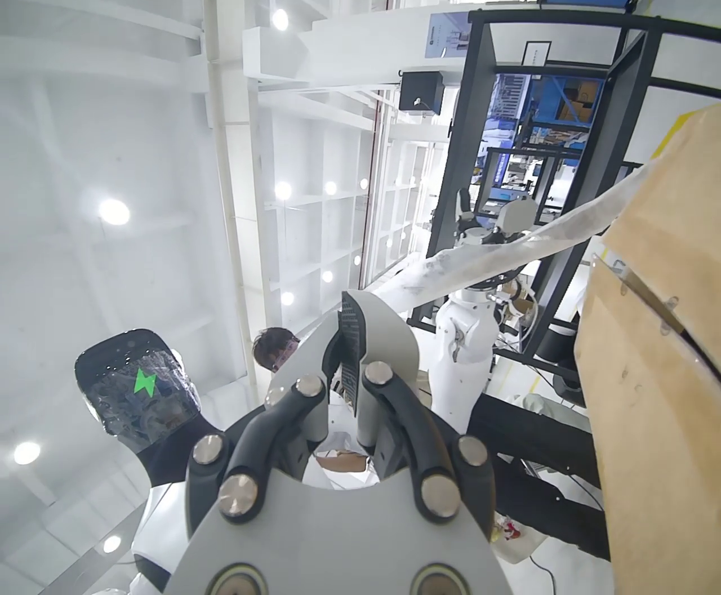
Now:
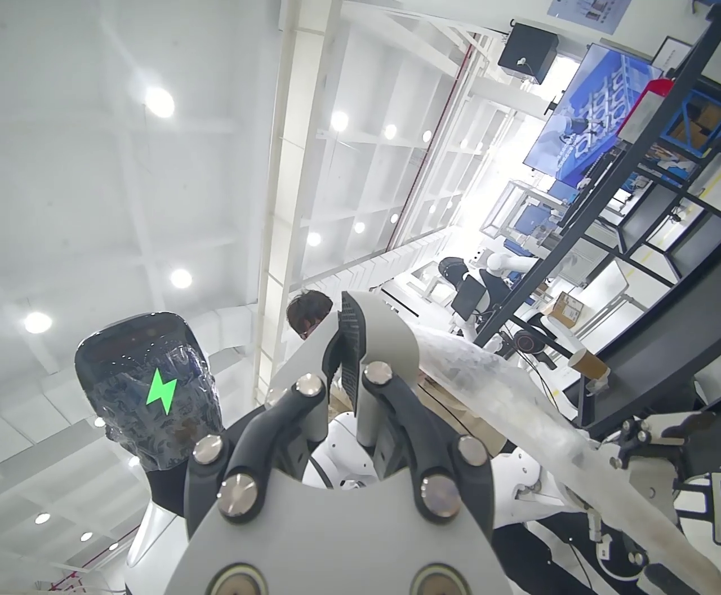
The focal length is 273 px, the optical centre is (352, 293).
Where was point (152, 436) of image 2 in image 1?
[142, 415]
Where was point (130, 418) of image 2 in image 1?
[122, 404]
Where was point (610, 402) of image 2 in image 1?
[540, 323]
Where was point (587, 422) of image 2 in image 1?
[530, 348]
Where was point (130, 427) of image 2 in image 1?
[124, 411]
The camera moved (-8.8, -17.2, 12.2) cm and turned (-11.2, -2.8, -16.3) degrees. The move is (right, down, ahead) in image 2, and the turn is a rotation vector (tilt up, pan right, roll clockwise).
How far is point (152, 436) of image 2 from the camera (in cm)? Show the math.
In image 1: (142, 415)
Lens distortion: small
Corrected for the turn = (142, 415) rotated by (11.2, 2.8, 16.3) degrees = (154, 297)
Disparity in y = 297 - 436 = -139 px
Pixels from centre = 297 - 293 = 4 px
Depth = (focal length * move down - pixels from centre * move ahead) / disparity = (273 * (-17.2) - 4 * 12.2) / (-139) = (-4695.6 - 48.8) / (-139) = -4744.4 / (-139) = 34.1 cm
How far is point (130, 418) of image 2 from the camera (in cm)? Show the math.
In image 1: (122, 404)
Lens distortion: too large to triangulate
Depth by eye ≈ 33.6 cm
